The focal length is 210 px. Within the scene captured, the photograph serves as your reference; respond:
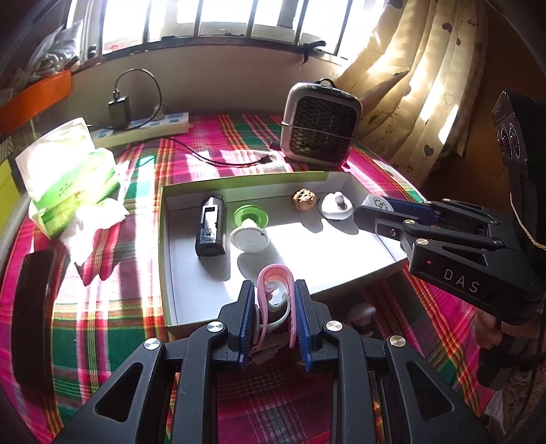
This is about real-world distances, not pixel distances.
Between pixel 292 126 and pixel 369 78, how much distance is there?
439mm

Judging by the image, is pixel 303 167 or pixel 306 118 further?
pixel 303 167

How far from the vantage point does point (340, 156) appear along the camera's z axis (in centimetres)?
31.2

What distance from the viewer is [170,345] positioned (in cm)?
6.7

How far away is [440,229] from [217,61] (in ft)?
1.927

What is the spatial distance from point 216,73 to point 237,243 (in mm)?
502

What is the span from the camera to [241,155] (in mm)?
321

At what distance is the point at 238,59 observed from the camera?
0.409 m

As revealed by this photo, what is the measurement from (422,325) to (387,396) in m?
0.176

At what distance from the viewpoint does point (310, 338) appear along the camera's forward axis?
0.070 meters

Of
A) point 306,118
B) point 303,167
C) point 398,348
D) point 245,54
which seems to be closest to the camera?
point 398,348

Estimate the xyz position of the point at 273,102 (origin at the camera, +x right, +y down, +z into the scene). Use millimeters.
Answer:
(2, -379, 529)

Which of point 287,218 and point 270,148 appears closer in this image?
point 287,218

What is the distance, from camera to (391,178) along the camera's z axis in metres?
0.378

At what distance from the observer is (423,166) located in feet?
2.328

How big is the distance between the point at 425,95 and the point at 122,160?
2.884 ft

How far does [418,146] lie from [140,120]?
3.176ft

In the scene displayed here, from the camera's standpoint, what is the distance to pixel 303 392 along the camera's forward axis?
121 mm

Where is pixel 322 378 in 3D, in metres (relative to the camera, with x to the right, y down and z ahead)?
(0.038, 0.111, 0.129)

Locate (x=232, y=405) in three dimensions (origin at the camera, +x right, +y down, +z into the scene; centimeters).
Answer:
(-2.8, 11.9, 10.8)

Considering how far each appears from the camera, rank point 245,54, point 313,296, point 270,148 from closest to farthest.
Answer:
point 313,296 < point 270,148 < point 245,54

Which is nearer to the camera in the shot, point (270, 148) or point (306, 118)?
point (306, 118)

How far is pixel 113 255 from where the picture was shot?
165 mm
